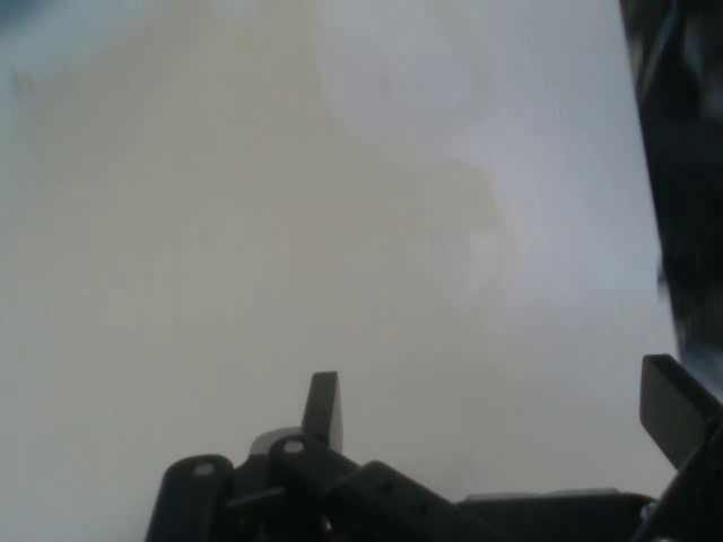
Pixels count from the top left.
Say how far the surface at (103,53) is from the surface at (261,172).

roughly 10.8cm

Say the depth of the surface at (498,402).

roughly 32.4cm

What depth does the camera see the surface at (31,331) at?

roughly 32.9cm

